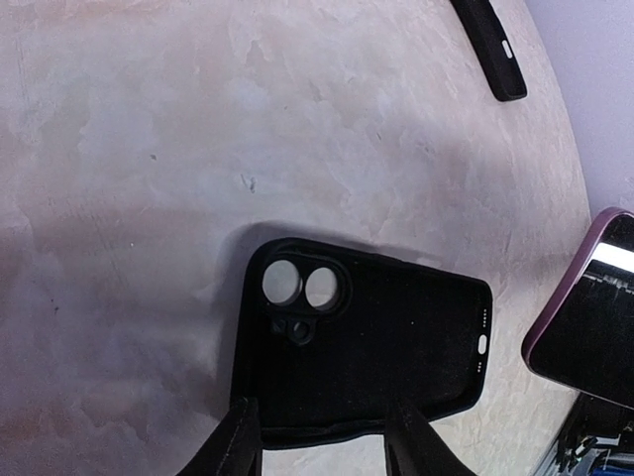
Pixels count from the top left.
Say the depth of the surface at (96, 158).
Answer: 9.4 cm
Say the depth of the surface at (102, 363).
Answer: 8.8 cm
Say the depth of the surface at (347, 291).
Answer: 13.9 cm
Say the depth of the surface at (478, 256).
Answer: 20.7 cm
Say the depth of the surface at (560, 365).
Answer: 10.3 cm
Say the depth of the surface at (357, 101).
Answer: 16.0 cm
